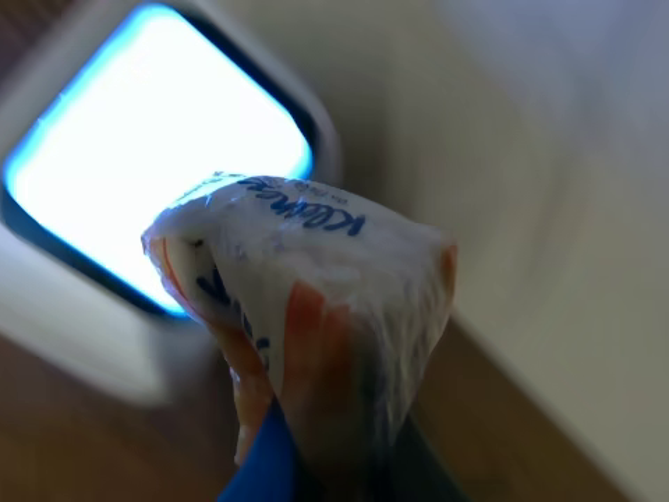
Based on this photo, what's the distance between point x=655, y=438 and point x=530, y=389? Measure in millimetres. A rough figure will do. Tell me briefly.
Going straight from point x=655, y=438 to point x=530, y=389 covers 79 millimetres.
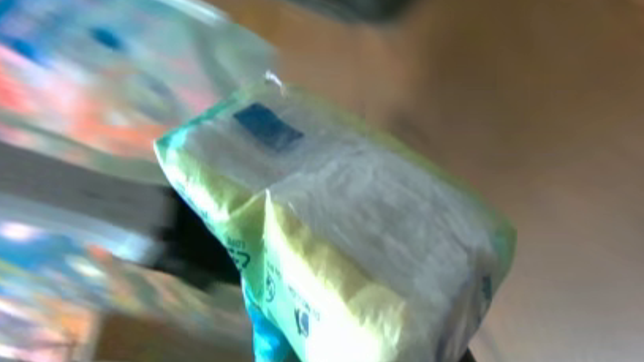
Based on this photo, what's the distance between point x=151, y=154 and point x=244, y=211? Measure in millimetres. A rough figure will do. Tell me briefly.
Going straight from point x=151, y=154 to point x=244, y=211 covers 1209 millimetres.
